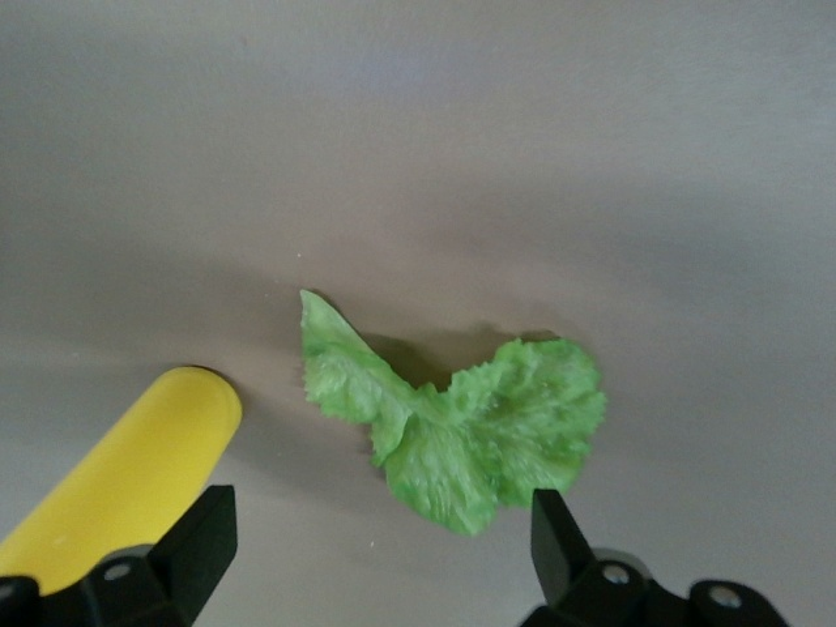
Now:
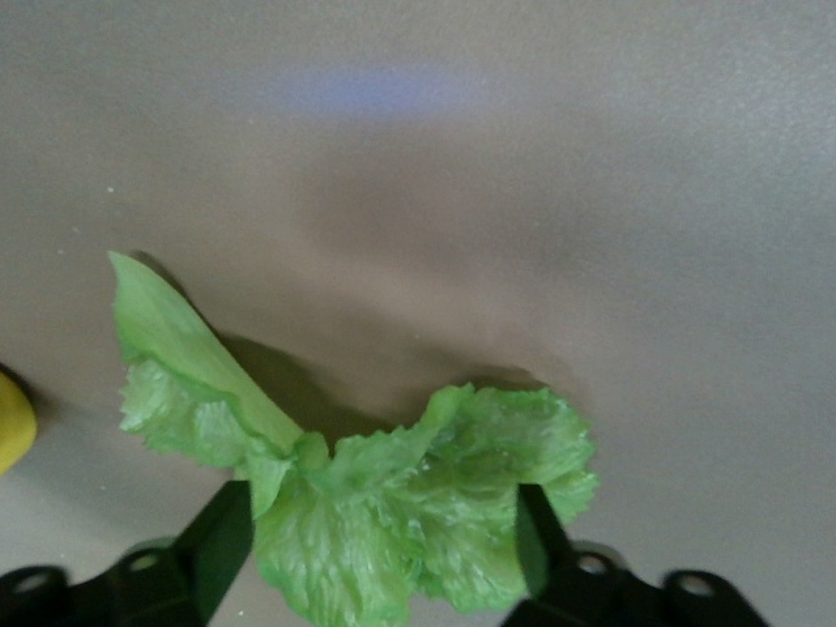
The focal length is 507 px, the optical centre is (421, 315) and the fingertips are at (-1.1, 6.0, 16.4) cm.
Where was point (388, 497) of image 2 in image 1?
[473, 428]
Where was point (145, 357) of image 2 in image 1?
[318, 353]
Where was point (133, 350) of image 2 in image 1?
[312, 349]
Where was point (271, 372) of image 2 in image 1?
[391, 354]
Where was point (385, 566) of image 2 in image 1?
[476, 480]
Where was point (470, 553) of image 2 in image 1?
[532, 457]
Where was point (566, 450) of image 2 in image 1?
[581, 375]
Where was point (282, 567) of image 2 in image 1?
[412, 483]
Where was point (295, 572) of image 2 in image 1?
[420, 485]
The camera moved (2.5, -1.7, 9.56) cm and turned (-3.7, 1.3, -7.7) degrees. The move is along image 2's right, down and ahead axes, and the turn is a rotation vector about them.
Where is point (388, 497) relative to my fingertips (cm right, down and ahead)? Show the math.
Match in image 1: (473, 428)
Lens distortion: small
Without the rotation = (473, 428) rotated by (3.7, -1.3, 7.7) degrees = (448, 399)
Disparity in y = 399 − 497 = -98 px
Pixels from centre = 399 − 315 = 84 px
Depth = (focal length × move down − pixels from centre × move ahead) ÷ disparity = (507 × (-1.7) − 84 × 9.56) ÷ (-98) = (-861.9 − 803.04) ÷ (-98) = -1664.94 ÷ (-98) = 17.0 cm
Right of the camera = (x − centre x) × depth ÷ focal length = (388 − 421) × 17.0 ÷ 507 = -1.1 cm
Down from the camera = (y − centre y) × depth ÷ focal length = (497 − 315) × 17.0 ÷ 507 = 6.1 cm
Offset = (right, down, depth) − fingertips = (-1.1, 6.1, 17.0) − (-1.1, 6.0, 16.4) = (0.0, 0.1, 0.6) cm
Is that point where the fingertips would close? maybe
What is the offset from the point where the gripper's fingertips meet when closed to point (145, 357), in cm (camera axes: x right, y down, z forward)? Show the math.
Match in image 1: (318, 353)
Lens distortion: small
Without the rotation = (318, 353) rotated by (3.7, -1.3, 7.7) degrees = (304, 305)
Disparity in x = 304 − 145 = 159 px
Pixels from centre = 304 − 421 = -117 px
Depth = (focal length × move right − pixels from centre × move ahead) ÷ disparity = (507 × 2.5 − (-117) × 9.56) ÷ 159 = (1267.5 − (-1118.52)) ÷ 159 = 2386.02 ÷ 159 = 15.0 cm
Right of the camera = (x − centre x) × depth ÷ focal length = (145 − 421) × 15.0 ÷ 507 = -8.2 cm
Down from the camera = (y − centre y) × depth ÷ focal length = (357 − 315) × 15.0 ÷ 507 = 1.2 cm
Offset = (right, down, depth) − fingertips = (-8.2, 1.2, 15.0) − (-1.1, 6.0, 16.4) = (-7.1, -4.8, -1.4) cm
Is that point where the fingertips would close? no
